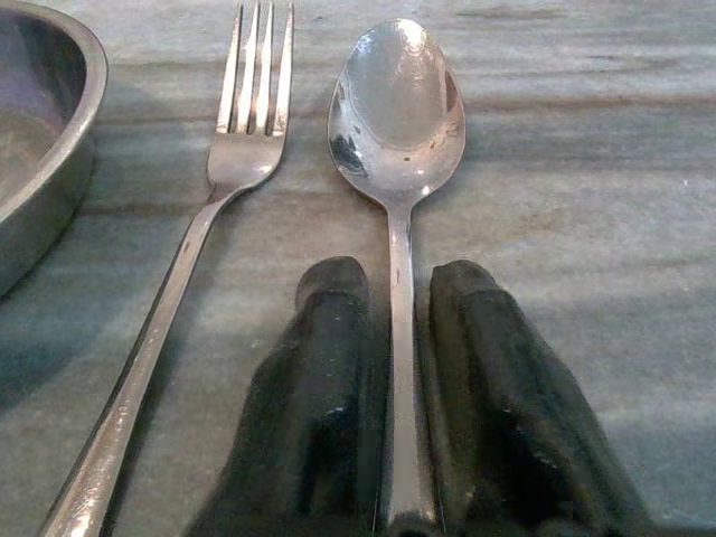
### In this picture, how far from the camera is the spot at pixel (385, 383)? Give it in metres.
0.089 m.

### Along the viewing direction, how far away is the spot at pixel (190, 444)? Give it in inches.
3.2 in.

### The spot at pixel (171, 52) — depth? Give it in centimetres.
17.0 cm.

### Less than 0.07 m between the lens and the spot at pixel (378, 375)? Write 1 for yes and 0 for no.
0

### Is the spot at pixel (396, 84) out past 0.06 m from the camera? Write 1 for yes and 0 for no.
1

